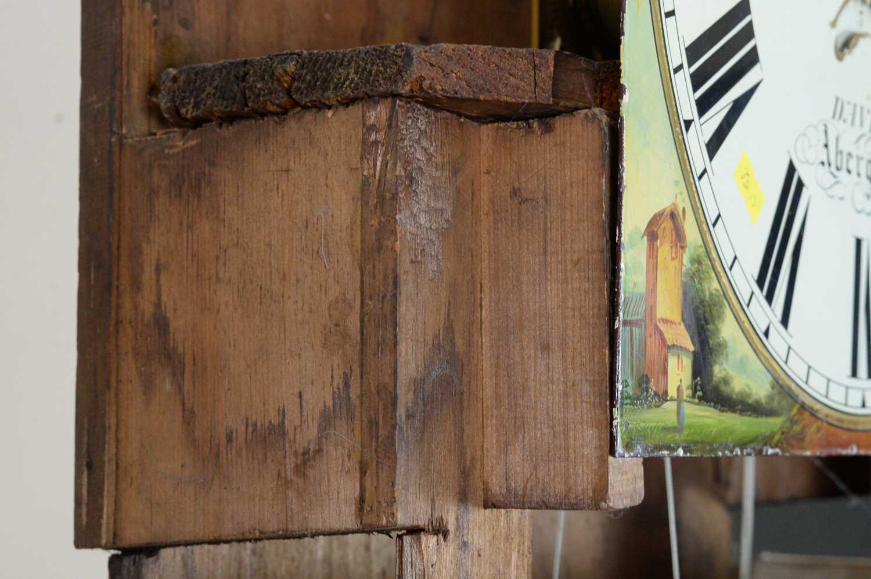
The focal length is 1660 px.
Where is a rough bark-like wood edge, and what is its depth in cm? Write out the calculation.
Location: (392, 75)
Endpoints: (162, 85), (618, 78)
Size in the image = sqrt((618 - 162)^2 + (85 - 78)^2) = 456 px
Physical size ≈ 15.0 cm
Distance from the camera = focal length * physical size / size in the image = 1660 * 15.0 / 456 = 54.6 cm
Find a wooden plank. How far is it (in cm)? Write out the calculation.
Location: (312, 333)
Endpoints: (299, 533), (325, 111)
Size in the image = sqrt((325 - 299)^2 + (533 - 111)^2) = 423 px
Physical size ≈ 14.0 cm
Distance from the camera = focal length * physical size / size in the image = 1660 * 14.0 / 423 = 54.9 cm
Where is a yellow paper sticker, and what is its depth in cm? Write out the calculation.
Location: (749, 187)
Endpoints: (741, 155), (755, 222)
Size in the image = sqrt((755 - 741)^2 + (222 - 155)^2) = 68 px
Physical size ≈ 2.4 cm
Distance from the camera = focal length * physical size / size in the image = 1660 * 2.4 / 68 = 58.6 cm
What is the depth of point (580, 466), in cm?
54.3
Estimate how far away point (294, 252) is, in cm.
55.1
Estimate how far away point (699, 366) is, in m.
0.567
